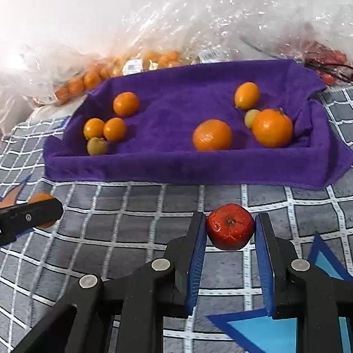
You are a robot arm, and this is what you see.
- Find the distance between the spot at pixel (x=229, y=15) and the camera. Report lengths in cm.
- Approximately 31.5 centimetres
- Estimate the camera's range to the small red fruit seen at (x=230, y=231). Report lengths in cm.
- Approximately 10.6 centimetres
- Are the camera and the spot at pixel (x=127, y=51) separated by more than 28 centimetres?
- Yep
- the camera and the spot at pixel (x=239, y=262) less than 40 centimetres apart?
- Yep
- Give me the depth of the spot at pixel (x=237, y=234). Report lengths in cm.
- Approximately 10.6 centimetres
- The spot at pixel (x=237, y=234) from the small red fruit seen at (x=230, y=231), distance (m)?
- Approximately 0.004 metres
